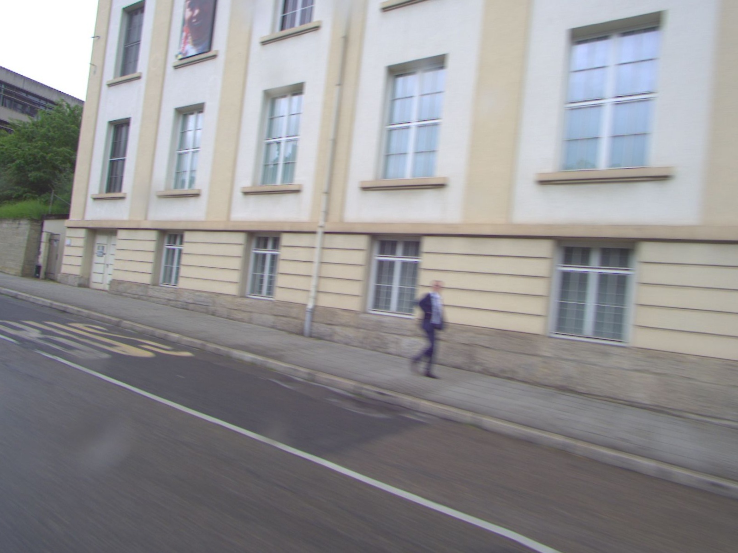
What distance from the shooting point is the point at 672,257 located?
27.4ft

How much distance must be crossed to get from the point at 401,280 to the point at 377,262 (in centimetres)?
81

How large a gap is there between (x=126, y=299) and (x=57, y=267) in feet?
26.6

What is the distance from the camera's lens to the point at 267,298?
13875 millimetres

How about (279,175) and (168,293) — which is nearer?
(279,175)

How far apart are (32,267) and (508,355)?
71.6 ft

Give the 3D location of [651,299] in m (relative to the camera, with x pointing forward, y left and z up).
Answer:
(8.46, -5.23, -0.41)

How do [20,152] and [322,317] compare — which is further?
[20,152]

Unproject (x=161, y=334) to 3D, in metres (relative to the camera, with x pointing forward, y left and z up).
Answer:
(10.05, 4.60, -1.25)

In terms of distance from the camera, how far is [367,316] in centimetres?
1150

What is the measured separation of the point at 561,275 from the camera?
31.6ft

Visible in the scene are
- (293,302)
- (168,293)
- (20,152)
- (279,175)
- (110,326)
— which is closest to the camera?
(110,326)

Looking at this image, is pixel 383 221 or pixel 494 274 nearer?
pixel 494 274

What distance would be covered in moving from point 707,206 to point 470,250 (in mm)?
4368

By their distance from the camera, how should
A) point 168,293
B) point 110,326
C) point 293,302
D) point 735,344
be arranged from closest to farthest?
point 735,344
point 110,326
point 293,302
point 168,293

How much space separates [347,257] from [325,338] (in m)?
2.16

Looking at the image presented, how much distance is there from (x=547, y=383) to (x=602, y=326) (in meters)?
1.60

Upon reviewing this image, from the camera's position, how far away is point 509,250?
989 centimetres

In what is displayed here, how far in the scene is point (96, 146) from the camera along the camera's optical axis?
19592mm

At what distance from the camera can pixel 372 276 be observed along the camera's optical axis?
39.3 feet

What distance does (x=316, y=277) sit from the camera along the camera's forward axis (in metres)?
12.4

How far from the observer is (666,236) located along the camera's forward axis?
329 inches

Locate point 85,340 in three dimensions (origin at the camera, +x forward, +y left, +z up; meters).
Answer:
(8.43, 5.29, -1.15)
